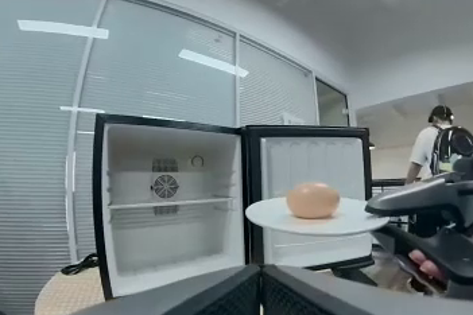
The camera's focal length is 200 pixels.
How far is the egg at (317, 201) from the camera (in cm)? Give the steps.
Physical size ≈ 5.8 cm
Endpoints: (286, 201), (340, 201)
Size in the image = 340 - 286 = 54 px
Depth = focal length · physical size / size in the image = 200 · 5.8 / 54 = 21.5 cm
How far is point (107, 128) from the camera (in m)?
0.42
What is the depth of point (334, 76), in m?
2.61
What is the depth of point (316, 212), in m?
0.20
